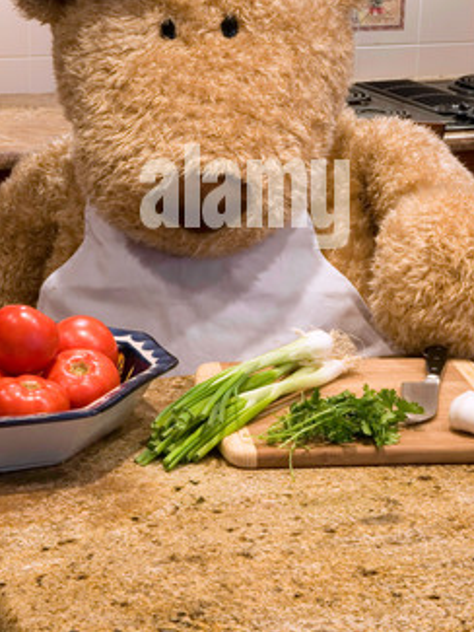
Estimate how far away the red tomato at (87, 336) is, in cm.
127.4
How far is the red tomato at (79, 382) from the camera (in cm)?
121.0
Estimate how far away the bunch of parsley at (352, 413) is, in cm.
121.5
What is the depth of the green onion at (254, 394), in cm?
125.4
